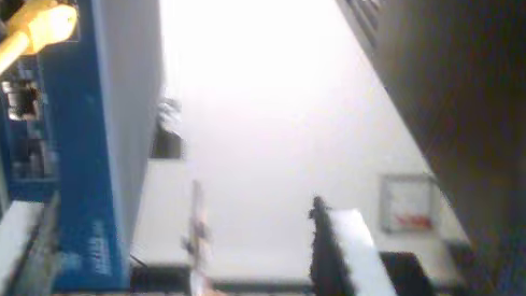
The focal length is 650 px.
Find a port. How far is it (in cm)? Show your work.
Location: (20, 92)
Edges: (8, 99), (38, 99)
Span in pixels = 38 - 8 = 30 px
Real span ≈ 1.1 cm
Depth = focal length * real span / span in pixels = 650 * 1.1 / 30 = 23.8 cm
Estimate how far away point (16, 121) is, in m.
0.24
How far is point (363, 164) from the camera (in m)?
4.19
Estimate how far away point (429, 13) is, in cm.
34.3
